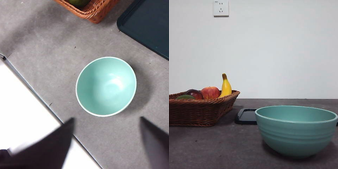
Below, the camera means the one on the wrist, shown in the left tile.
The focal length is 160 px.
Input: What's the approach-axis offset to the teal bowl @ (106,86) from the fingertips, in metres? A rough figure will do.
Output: 0.22
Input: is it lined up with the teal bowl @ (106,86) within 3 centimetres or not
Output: Nope.
